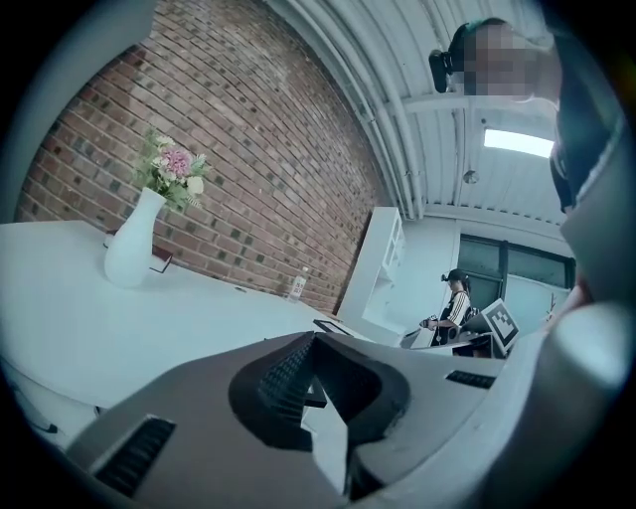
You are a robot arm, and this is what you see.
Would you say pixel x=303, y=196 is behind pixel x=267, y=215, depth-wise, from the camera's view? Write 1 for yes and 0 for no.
1
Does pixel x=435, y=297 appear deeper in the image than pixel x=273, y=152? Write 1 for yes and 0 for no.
1
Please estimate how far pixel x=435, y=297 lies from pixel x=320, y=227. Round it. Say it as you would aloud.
Two hundred thirteen centimetres.
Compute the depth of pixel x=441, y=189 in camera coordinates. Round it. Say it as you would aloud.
Two hundred centimetres.
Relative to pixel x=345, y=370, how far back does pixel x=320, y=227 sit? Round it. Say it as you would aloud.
One hundred four centimetres.
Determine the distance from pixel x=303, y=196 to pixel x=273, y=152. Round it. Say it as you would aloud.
Thirty-two centimetres.
